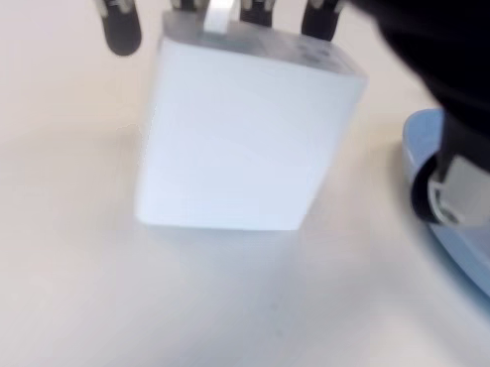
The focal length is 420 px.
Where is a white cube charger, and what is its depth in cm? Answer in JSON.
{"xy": [243, 140], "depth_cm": 11.5}
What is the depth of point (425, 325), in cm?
11.9
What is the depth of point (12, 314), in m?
0.088
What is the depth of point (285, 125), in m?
0.114
